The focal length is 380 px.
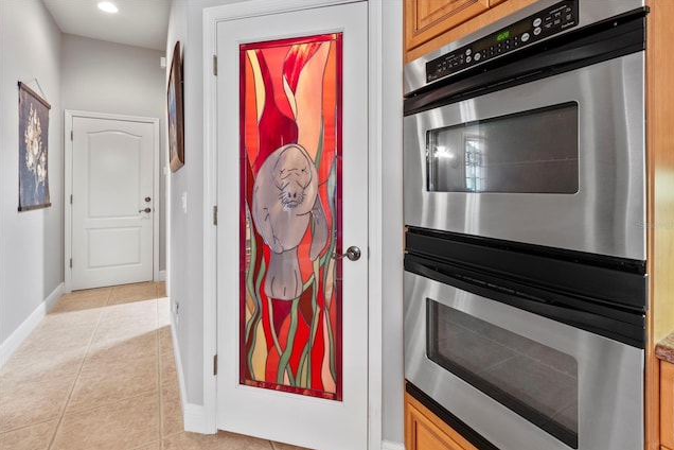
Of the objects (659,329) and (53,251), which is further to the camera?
(53,251)

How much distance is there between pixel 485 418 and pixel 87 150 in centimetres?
530

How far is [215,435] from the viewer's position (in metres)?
1.91

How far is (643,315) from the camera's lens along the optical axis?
29.0 inches

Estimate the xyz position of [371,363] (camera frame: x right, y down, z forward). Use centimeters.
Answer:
(15, 60, 167)

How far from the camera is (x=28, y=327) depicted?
328cm

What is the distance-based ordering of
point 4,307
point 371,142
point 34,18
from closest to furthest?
point 371,142 → point 4,307 → point 34,18

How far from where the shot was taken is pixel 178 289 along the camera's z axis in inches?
103

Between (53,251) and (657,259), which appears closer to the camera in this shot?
(657,259)

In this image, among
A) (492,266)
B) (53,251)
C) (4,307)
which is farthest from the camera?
(53,251)

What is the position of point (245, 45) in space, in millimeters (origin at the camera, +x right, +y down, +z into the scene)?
(-430, -843, 1805)

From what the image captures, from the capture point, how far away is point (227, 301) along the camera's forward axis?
187 cm

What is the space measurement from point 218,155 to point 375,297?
0.99 meters

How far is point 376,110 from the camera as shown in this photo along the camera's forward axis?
161 cm

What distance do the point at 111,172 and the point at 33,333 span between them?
2291 millimetres

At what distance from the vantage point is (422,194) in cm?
128

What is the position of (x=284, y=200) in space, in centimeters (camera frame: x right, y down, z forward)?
(-24, -12, 178)

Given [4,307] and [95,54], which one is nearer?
[4,307]

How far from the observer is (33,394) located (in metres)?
2.31

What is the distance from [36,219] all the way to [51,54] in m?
1.81

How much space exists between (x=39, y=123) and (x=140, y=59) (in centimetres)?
171

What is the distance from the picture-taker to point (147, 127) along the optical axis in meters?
5.03

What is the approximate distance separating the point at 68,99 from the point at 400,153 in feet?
15.6
